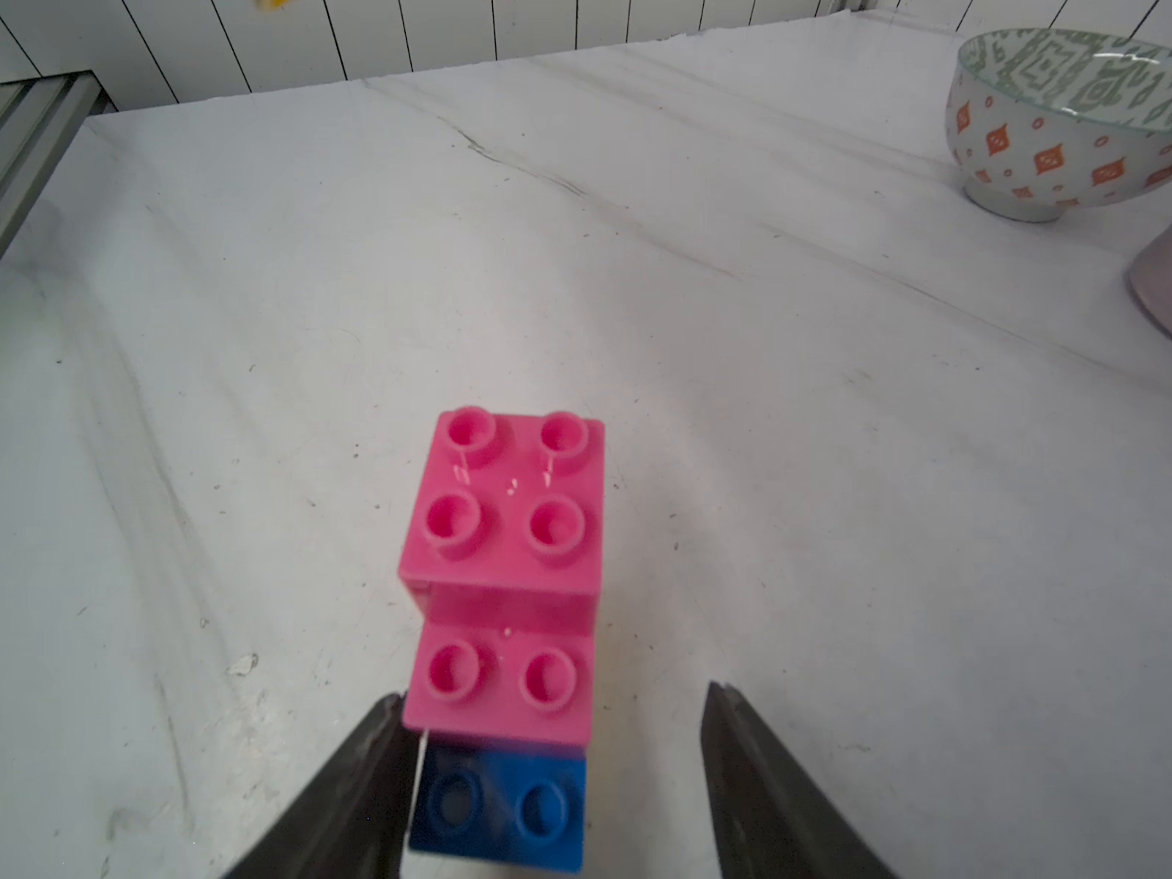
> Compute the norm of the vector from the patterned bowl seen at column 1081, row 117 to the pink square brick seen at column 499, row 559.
Approximately 30.5 centimeters.
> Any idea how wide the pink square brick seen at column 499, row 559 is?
Approximately 3.0 centimeters.
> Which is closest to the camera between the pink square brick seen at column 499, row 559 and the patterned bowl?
The pink square brick.
